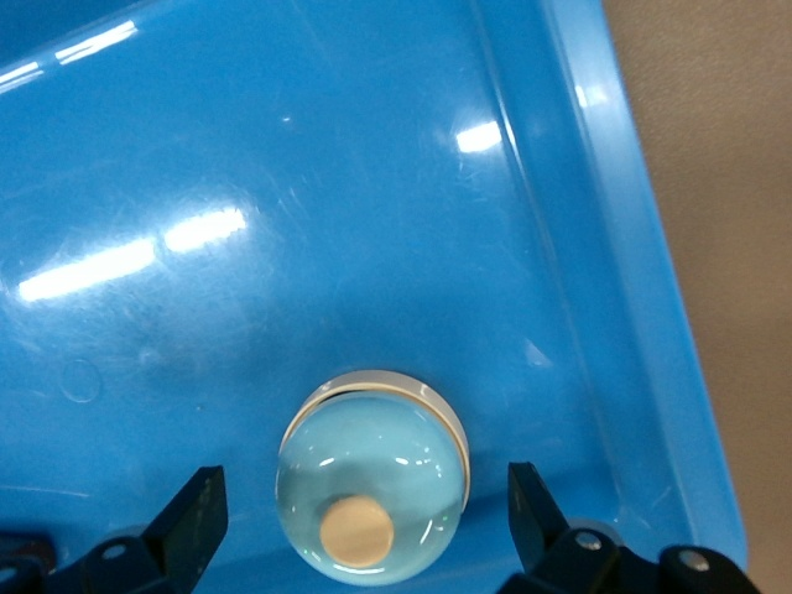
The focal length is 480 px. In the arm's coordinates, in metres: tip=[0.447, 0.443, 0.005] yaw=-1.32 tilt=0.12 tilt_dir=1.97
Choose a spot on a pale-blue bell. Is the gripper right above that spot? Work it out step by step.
Pale-blue bell: at (371, 477)
Going straight down, the gripper lands at: (367, 473)
Error right in the image ≈ 0.005 m
Error up in the image ≈ 0.013 m
Image right, in the arm's axes = (cos(yaw), sin(yaw)) = (cos(-1.32), sin(-1.32)) = (0.248, -0.969)
Image up, in the arm's axes = (-sin(yaw), cos(yaw)) = (0.969, 0.248)
Move = error right * image right + error up * image up = 0.005 * (0.248, -0.969) + 0.013 * (0.969, 0.248) = (0.014, -0.002) m
Target = tip + move = (0.447, 0.443) + (0.014, -0.002) = (0.461, 0.441) m
Distance to move = sqrt(0.014^2 + (-0.002)^2) = 0.014 m
Lined up (within 0.02 m)? 0.014 < 0.02, so yes
